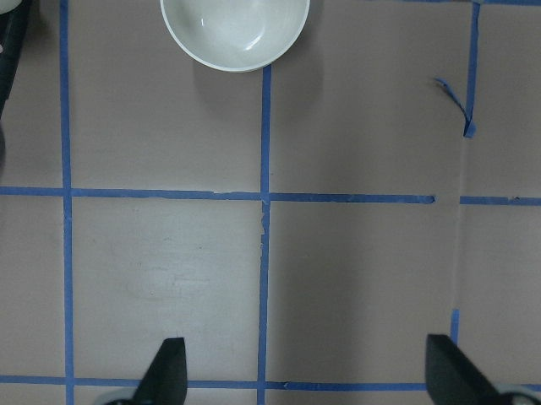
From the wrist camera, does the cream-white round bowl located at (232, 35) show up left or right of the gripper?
left
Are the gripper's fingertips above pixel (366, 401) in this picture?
yes
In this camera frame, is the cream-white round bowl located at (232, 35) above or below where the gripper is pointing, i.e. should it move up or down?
up
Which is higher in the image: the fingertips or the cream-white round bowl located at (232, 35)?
the cream-white round bowl located at (232, 35)
